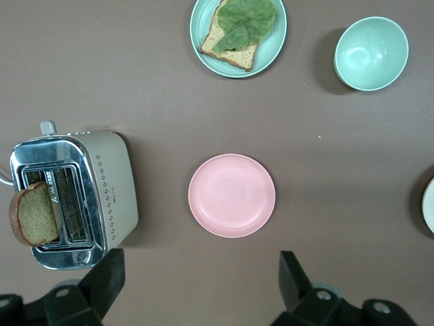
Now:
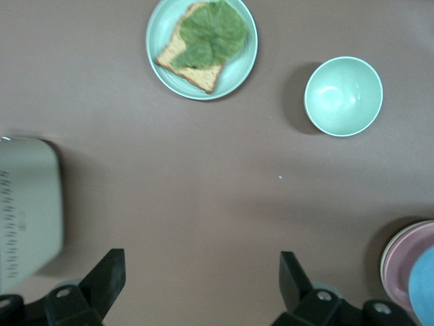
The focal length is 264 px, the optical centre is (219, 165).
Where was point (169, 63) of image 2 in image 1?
[211, 49]
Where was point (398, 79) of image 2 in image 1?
[422, 30]
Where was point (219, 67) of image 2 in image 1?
[255, 46]
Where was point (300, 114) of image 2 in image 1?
[331, 77]
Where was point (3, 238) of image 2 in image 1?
[106, 208]
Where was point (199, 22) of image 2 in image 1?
[233, 9]
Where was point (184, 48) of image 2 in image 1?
[223, 34]
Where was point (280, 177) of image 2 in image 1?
[319, 137]
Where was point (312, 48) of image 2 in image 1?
[336, 15]
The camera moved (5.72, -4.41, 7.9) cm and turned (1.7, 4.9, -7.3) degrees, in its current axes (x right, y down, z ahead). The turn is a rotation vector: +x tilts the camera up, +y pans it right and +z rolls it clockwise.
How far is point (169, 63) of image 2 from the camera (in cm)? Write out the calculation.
Match in image 1: (211, 49)
Lens distortion: small
With the camera's turn undone = (211, 49) rotated by (-1.7, -4.9, 7.3) degrees = (203, 56)
Disparity in x = 203 - 169 = 34 px
Pixels from centre = 203 - 219 = -16 px
Depth = (focal length * move right - pixels from centre * move ahead) / disparity = (264 * 5.72 - (-16) * 7.9) / 34 = (1510.08 - (-126.4)) / 34 = 1636.48 / 34 = 48.1 cm
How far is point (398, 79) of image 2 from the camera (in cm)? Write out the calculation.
Match in image 1: (422, 30)
Lens distortion: small
With the camera's turn undone = (422, 30) rotated by (-1.7, -4.9, 7.3) degrees = (400, 71)
Disparity in y = 71 - 79 = -8 px, too small to triangulate
Depth ≈ 49.7 cm
